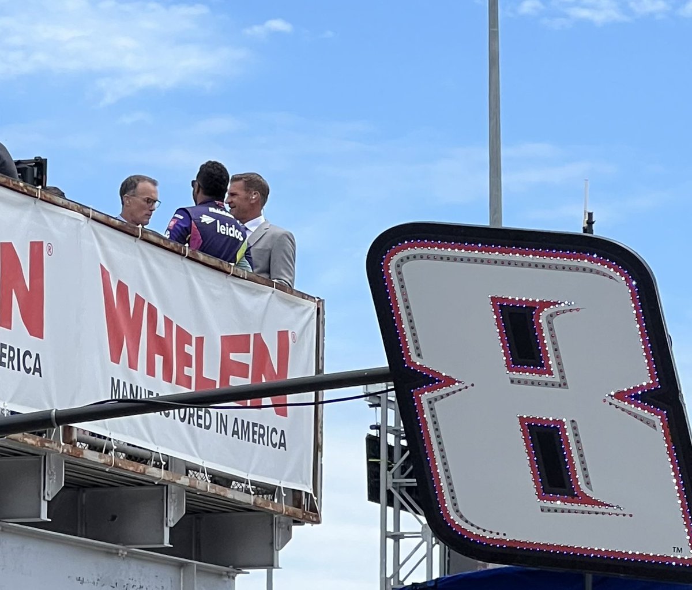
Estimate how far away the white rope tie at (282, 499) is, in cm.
1381.2
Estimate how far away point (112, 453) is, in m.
11.62
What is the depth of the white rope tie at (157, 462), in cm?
1218.8
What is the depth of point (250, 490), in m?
13.34
